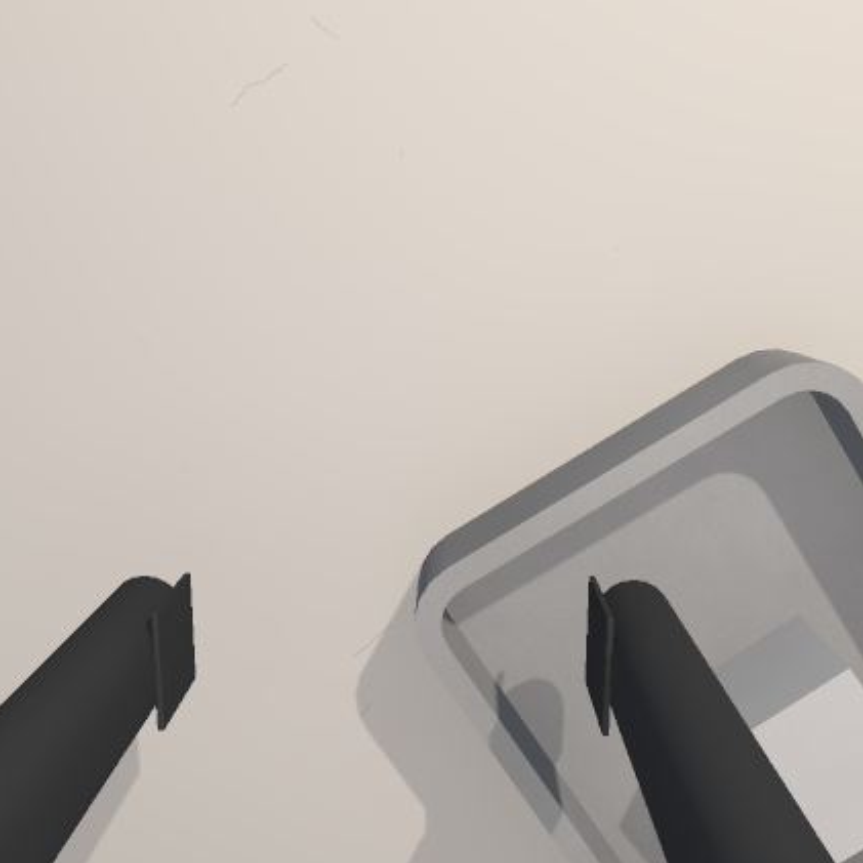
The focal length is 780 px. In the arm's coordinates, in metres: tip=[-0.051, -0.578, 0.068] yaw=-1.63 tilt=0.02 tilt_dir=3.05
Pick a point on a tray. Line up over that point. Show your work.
Tray: pixel (736, 577)
Spot straight below the gripper: (397, 574)
Error right in the image ≈ 0.068 m
Error up in the image ≈ 0.002 m
Image right, in the arm's axes = (cos(yaw), sin(yaw)) = (cos(-1.63), sin(-1.63)) = (-0.059, -0.998)
Image up, in the arm's axes = (-sin(yaw), cos(yaw)) = (0.998, -0.059)
Move = error right × image right + error up × image up = 0.068 × (-0.059, -0.998) + 0.002 × (0.998, -0.059) = (-0.002, -0.068) m
New position = tip + move = (-0.051, -0.578) + (-0.002, -0.068) = (-0.053, -0.646) m
Distance to move = √((-0.002)² + (-0.068)²) = 0.068 m
Lined up already (within 0.02 m)? 0.068 ≥ 0.02, so no
